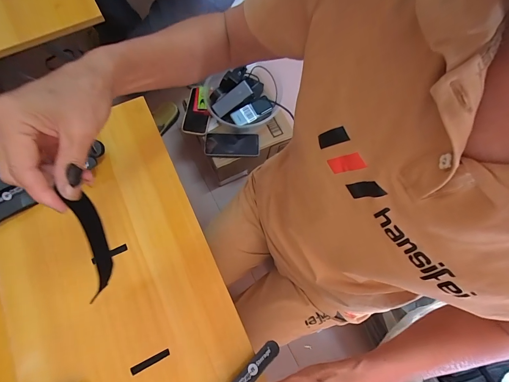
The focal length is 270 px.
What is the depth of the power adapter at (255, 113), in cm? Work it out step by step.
Edges: (233, 123), (274, 102)
True size ≈ 13.9 cm
Size in pixels = √((274 − 233)² + (123 − 102)²) = 46 px
Distance = focal length × true size ÷ size in pixels = 270 × 13.9 ÷ 46 = 81.6 cm
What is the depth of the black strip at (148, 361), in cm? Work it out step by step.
Edges: (130, 372), (169, 351)
True size ≈ 6.1 cm
Size in pixels = √((169 − 130)² + (372 − 351)²) = 44 px
Distance = focal length × true size ÷ size in pixels = 270 × 6.1 ÷ 44 = 37.4 cm
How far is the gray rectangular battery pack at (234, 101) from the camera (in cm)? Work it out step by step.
Edges: (214, 113), (249, 86)
True size ≈ 13.0 cm
Size in pixels = √((249 − 214)² + (113 − 86)²) = 44 px
Distance = focal length × true size ÷ size in pixels = 270 × 13.0 ÷ 44 = 79.8 cm
